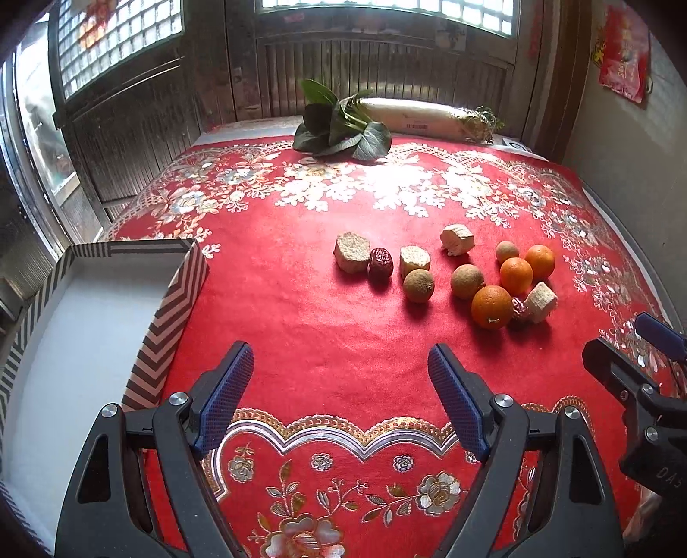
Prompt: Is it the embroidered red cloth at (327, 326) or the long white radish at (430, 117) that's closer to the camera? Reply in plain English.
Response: The embroidered red cloth is closer.

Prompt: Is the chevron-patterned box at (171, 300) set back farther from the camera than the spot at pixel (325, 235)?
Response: No

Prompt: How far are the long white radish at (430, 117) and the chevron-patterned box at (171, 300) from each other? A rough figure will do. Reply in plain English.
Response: It's about 49cm.

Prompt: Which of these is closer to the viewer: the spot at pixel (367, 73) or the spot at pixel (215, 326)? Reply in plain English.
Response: Looks like the spot at pixel (215, 326).

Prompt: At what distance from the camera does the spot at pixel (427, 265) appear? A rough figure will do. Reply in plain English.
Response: Somewhere near 21cm.

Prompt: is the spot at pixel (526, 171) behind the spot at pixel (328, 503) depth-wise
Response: Yes

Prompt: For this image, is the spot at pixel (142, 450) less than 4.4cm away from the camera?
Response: No

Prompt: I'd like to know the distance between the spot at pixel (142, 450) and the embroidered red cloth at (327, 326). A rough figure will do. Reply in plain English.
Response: approx 16cm

